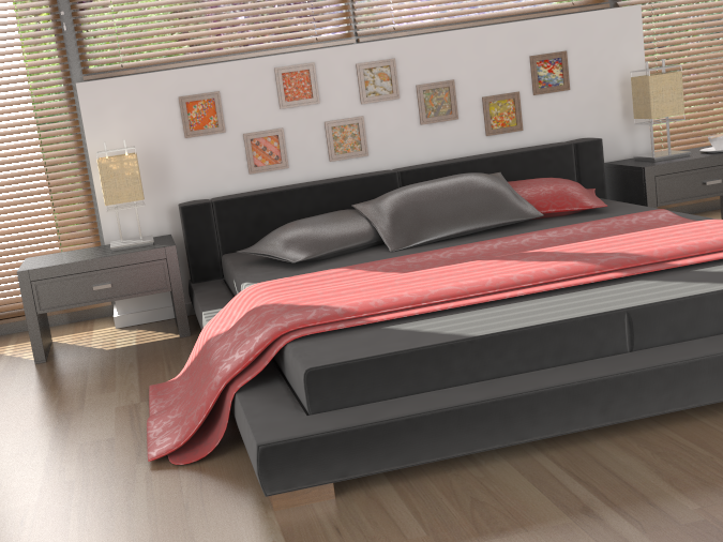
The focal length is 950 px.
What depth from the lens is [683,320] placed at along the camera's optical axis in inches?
108

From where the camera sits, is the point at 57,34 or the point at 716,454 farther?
the point at 57,34

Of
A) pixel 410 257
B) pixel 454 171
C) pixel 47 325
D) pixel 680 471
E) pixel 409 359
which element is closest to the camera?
pixel 680 471

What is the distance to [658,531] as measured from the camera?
2091mm

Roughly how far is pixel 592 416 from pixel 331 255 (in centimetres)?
168

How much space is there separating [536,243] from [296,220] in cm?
136

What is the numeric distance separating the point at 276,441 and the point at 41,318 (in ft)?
7.40

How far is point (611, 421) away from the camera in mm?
2564

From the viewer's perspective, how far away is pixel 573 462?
8.15 feet

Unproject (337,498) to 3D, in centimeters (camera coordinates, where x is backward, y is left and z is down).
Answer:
(-242, 6, 58)

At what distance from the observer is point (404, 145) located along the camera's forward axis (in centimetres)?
484

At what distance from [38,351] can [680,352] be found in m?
2.72

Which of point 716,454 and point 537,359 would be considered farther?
point 537,359

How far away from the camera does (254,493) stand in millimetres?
2514

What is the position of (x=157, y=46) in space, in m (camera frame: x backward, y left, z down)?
(-4.73, 1.03, -1.13)

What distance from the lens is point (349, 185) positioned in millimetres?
4606

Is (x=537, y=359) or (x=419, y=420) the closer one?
(x=419, y=420)

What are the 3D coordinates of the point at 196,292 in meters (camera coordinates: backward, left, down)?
(-4.28, 0.75, 0.10)

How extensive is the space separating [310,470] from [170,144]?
257cm

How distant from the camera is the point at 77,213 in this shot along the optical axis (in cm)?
476

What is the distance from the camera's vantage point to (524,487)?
2.37 meters

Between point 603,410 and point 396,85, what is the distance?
2.61m

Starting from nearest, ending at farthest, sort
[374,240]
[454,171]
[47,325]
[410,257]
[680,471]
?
1. [680,471]
2. [410,257]
3. [374,240]
4. [47,325]
5. [454,171]
